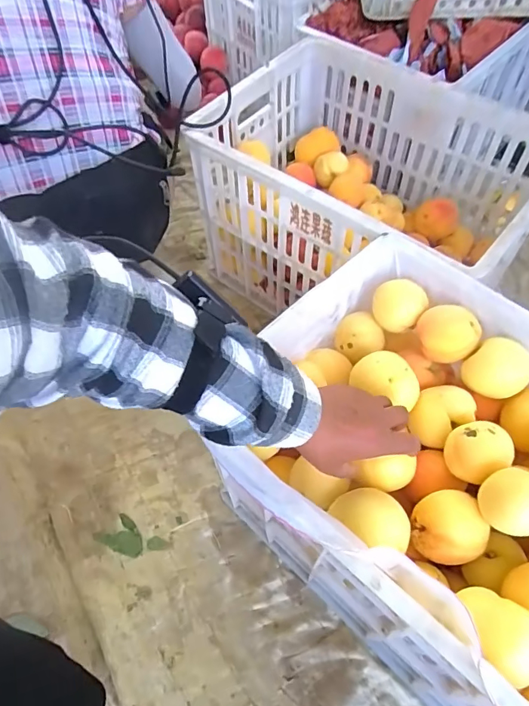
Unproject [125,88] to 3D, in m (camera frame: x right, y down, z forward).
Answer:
(-0.198, -0.368, 0.688)

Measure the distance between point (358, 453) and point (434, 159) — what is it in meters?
0.655

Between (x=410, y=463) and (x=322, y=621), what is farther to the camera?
(x=322, y=621)

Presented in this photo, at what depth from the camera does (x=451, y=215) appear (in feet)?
2.755

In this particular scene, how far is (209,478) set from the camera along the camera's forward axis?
71.2 centimetres

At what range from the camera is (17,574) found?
632mm

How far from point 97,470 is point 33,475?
4.09 inches

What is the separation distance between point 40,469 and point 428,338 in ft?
2.068

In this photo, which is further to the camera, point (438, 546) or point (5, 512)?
point (5, 512)

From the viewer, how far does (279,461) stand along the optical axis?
0.533 meters

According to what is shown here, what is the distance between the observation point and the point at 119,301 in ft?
0.928

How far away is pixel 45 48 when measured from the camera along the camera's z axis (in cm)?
62.1

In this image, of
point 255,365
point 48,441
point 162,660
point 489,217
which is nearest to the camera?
point 255,365

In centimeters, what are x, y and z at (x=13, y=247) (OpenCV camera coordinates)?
(-12.2, -4.9, 22.5)

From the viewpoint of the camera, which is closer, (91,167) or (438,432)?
(438,432)

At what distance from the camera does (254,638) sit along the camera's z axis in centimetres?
57.9

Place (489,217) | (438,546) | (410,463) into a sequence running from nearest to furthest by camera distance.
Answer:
(438,546)
(410,463)
(489,217)

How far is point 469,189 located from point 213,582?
789 mm

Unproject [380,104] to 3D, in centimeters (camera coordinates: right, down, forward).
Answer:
(20.6, -43.4, 87.0)

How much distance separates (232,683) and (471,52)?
1.076 m

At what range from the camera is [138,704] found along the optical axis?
1.717 ft

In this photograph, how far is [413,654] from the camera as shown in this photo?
1.441ft

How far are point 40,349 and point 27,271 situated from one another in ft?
0.126
